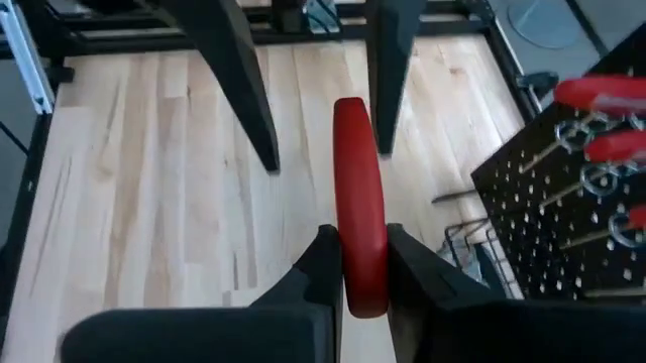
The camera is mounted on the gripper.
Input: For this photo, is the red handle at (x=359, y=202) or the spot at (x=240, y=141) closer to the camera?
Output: The red handle at (x=359, y=202)
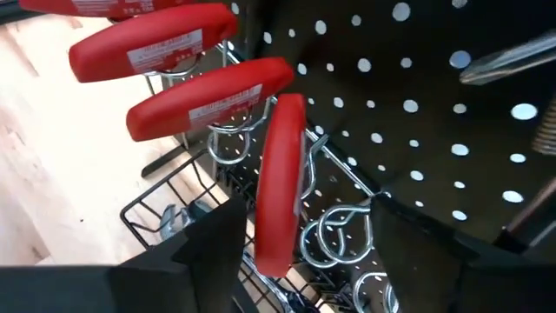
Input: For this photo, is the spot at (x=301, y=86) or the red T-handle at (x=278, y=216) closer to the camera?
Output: The red T-handle at (x=278, y=216)
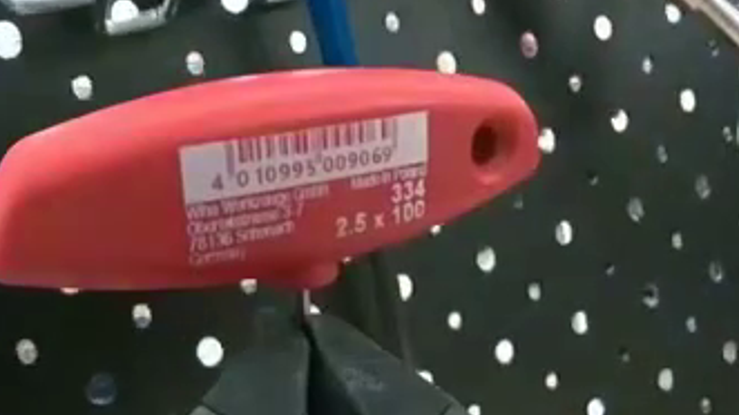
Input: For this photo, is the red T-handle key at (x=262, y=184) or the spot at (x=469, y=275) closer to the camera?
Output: The red T-handle key at (x=262, y=184)
